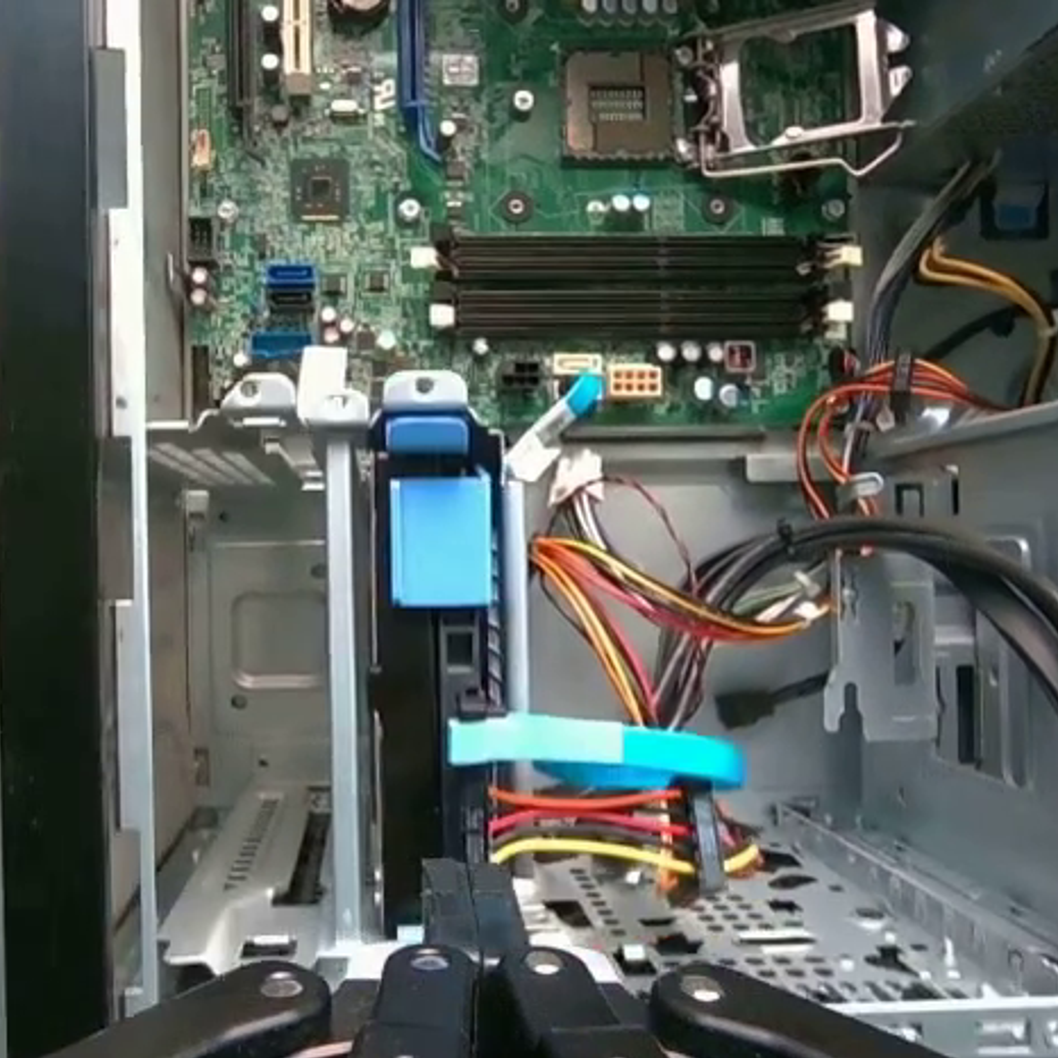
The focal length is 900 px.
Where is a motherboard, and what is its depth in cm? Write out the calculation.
Position in the image: (464, 187)
Endpoints: (189, 214), (847, 214)
Apparent size = 847 - 189 = 658 px
Actual size: about 24.3 cm
Depth = focal length * actual size / apparent size = 900 * 24.3 / 658 = 33.2 cm
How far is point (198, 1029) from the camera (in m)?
0.09
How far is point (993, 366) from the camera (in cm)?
34.7
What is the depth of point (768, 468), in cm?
33.9
